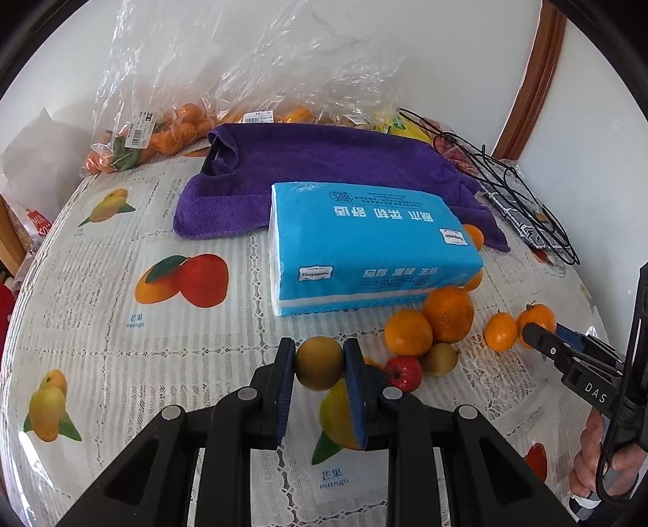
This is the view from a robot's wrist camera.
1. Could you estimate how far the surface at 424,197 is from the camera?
roughly 0.199 m
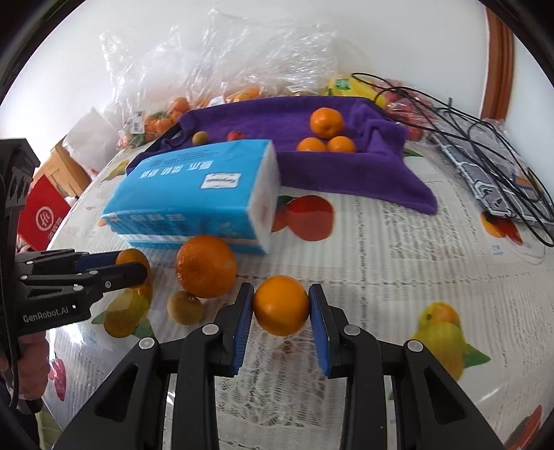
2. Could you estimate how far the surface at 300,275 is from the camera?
roughly 0.151 m
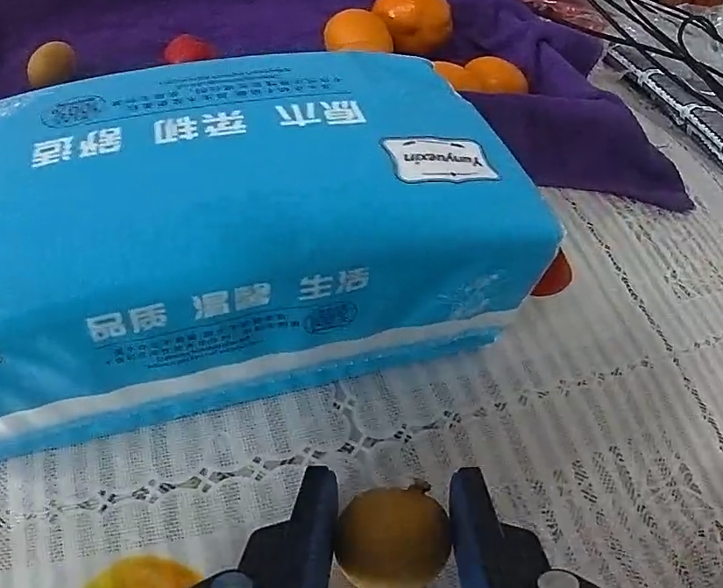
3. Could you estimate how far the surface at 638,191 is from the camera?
roughly 0.230 m
